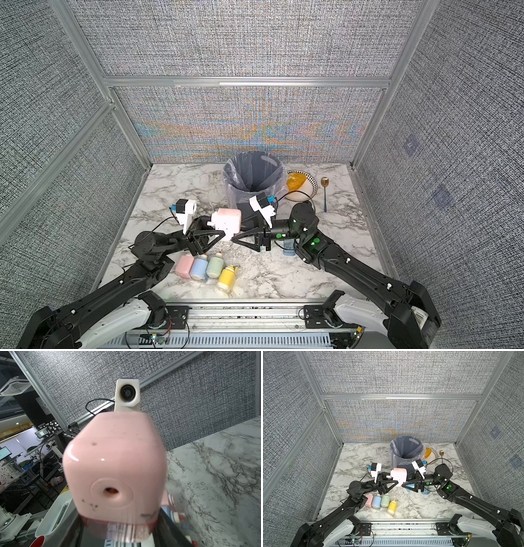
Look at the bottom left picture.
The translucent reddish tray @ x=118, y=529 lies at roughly 0.07 m from the camera.
